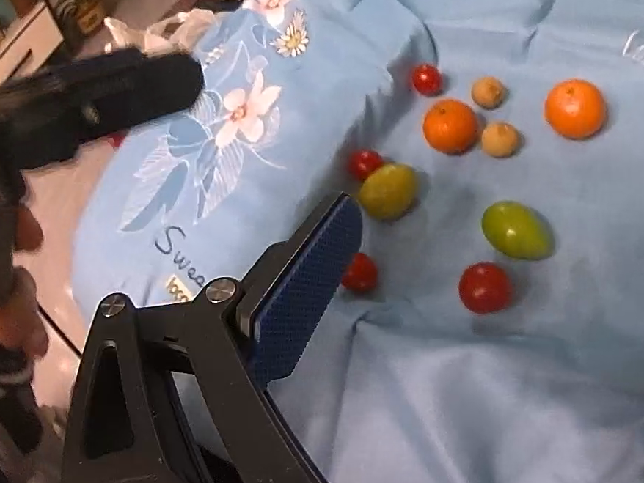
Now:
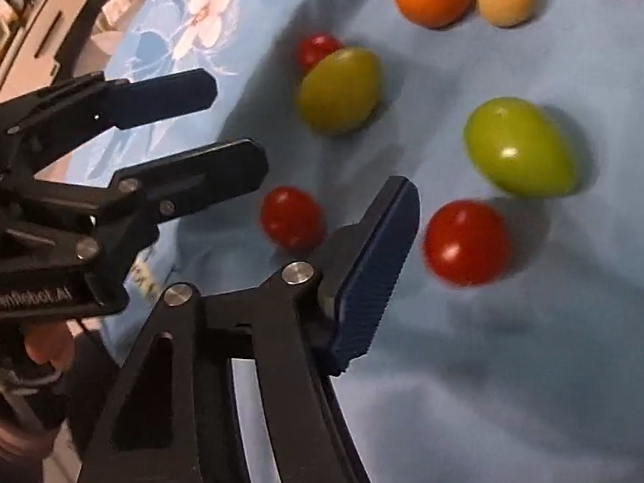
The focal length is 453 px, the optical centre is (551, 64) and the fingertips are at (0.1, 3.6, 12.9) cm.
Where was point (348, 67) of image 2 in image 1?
[394, 177]
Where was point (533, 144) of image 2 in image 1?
[524, 228]
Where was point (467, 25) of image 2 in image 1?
[473, 154]
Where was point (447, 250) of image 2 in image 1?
[475, 291]
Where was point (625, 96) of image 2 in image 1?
[575, 202]
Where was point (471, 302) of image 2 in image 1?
[491, 322]
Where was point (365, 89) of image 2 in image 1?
[405, 191]
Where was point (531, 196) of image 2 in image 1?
[523, 259]
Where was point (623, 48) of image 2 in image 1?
[574, 173]
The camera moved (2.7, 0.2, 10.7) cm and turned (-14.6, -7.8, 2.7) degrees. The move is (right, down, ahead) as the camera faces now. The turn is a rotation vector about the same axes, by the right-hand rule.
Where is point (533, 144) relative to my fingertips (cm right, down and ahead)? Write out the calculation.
Match in image 1: (524, 228)
Lens distortion: small
Corrected for the turn = (524, 228) rotated by (14.6, 7.8, -2.7) degrees = (591, 106)
Shift in x = 591 - 533 = 58 px
Pixels from centre = 591 - 551 = 40 px
Depth = (focal length * move right - pixels from centre * move ahead) / shift = (453 * 2.7 - 40 * 10.7) / 58 = (1223.1 - 428) / 58 = 795.1 / 58 = 13.7 cm
Right of the camera = (x - centre x) * depth / focal length = (533 - 551) * 13.7 / 453 = -0.5 cm
Down from the camera = (y - centre y) * depth / focal length = (144 - 64) * 13.7 / 453 = 2.4 cm
From the fingertips = (right, down, depth) - fingertips = (-0.5, 2.4, 13.7) - (0.1, 3.6, 12.9) = (-0.6, -1.2, 0.8) cm
Would the fingertips close on that exact spot? maybe
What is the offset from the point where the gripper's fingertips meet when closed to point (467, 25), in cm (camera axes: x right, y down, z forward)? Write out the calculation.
Match in image 1: (473, 154)
Lens distortion: small
Corrected for the turn = (473, 154) rotated by (14.6, 7.8, -2.7) degrees = (538, 39)
Shift in x = 538 - 467 = 71 px
Pixels from centre = 538 - 551 = -13 px
Depth = (focal length * move right - pixels from centre * move ahead) / shift = (453 * 2.7 - (-13) * 10.7) / 71 = (1223.1 - (-139.1)) / 71 = 1362.2 / 71 = 19.2 cm
Right of the camera = (x - centre x) * depth / focal length = (467 - 551) * 19.2 / 453 = -3.6 cm
Down from the camera = (y - centre y) * depth / focal length = (25 - 64) * 19.2 / 453 = -1.7 cm
From the fingertips = (right, down, depth) - fingertips = (-3.6, -1.7, 19.2) - (0.1, 3.6, 12.9) = (-3.7, -5.3, 6.3) cm
Would the fingertips close on that exact spot? no
